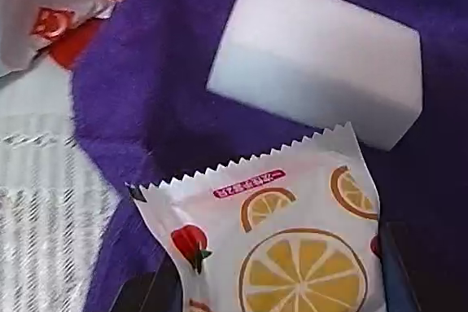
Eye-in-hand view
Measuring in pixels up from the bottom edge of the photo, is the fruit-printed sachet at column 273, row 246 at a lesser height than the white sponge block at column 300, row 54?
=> Yes
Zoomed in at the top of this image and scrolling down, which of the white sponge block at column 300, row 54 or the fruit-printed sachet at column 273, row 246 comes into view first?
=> The white sponge block
